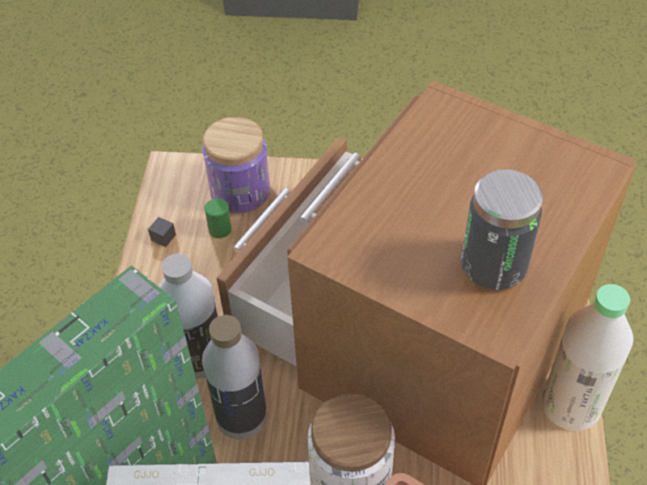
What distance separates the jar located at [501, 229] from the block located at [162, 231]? 53.3cm
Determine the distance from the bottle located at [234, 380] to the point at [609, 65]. 190.4cm
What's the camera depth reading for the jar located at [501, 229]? 75.9cm
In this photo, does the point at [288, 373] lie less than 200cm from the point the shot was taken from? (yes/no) yes
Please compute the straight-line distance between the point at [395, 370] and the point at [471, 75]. 172.0cm
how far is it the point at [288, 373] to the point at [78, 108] 158.2cm
